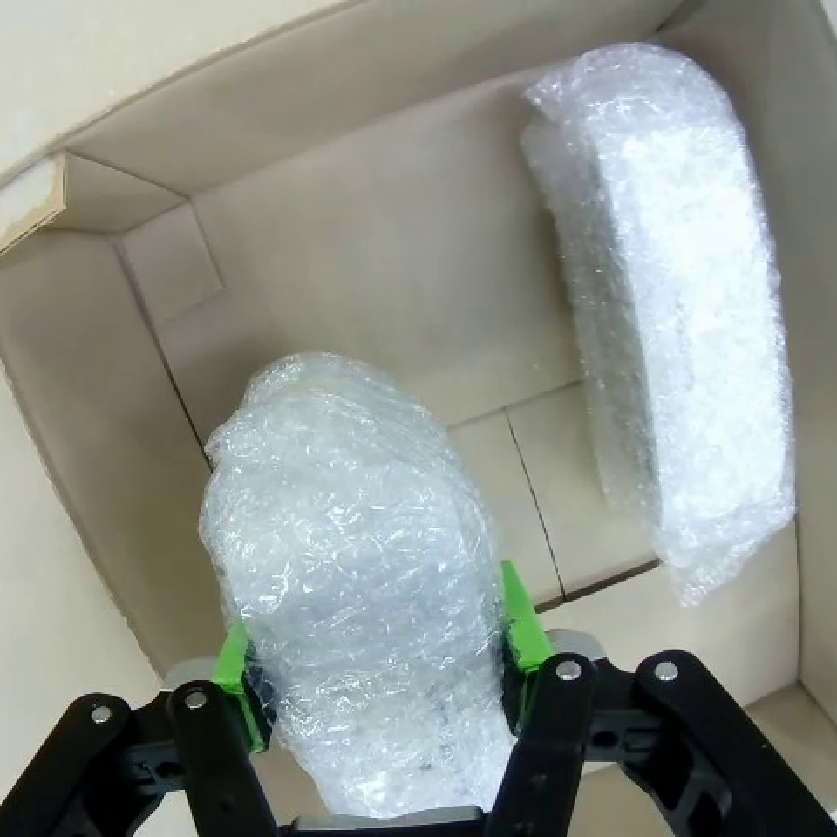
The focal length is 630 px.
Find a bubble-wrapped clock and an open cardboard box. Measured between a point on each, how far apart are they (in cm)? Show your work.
Bubble-wrapped clock: pixel (351, 585), depth ≈ 11.6 cm
Open cardboard box: pixel (306, 262), depth ≈ 24.0 cm
Gap across the image ≈ 9.5 cm
Depth gap = 24.0 - 11.6 = 12.4 cm
Straight-line distance = √(gap across the image² + depth gap²) = √(9.5² + 12.4²) = 15.6 cm
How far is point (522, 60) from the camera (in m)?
0.197
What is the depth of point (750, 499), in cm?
16.9
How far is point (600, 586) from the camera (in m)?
0.263
